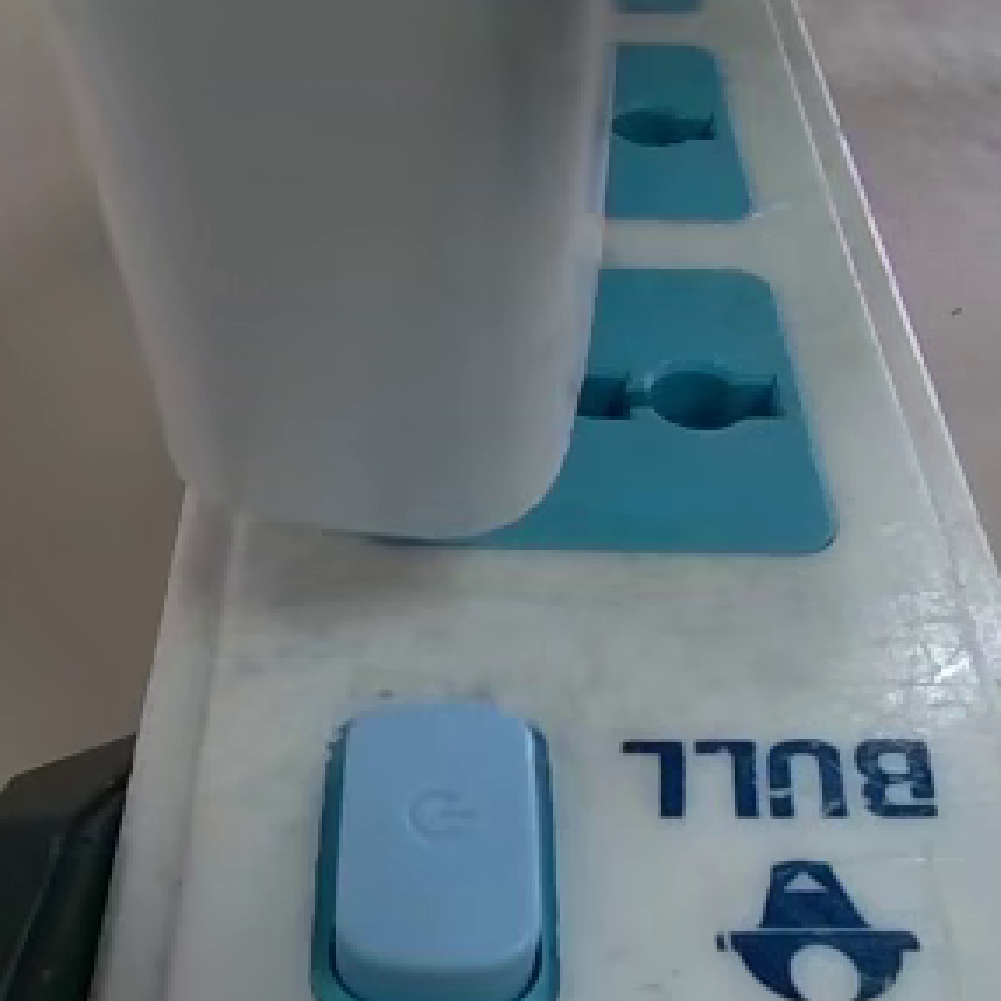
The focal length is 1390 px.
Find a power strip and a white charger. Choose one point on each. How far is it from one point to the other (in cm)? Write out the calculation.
Power strip: at (855, 981), depth ≈ 7.5 cm
White charger: at (334, 173), depth ≈ 6.5 cm
Difference across the image ≈ 4.9 cm
Depth difference = 7.5 − 6.5 = 1.0 cm
Straight-line distance = √(difference across the image² + depth difference²) = √(4.9² + 1.0²) = 5.0 cm
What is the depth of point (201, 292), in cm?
7.2
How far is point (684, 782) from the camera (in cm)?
8.3
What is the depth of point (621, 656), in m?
0.089
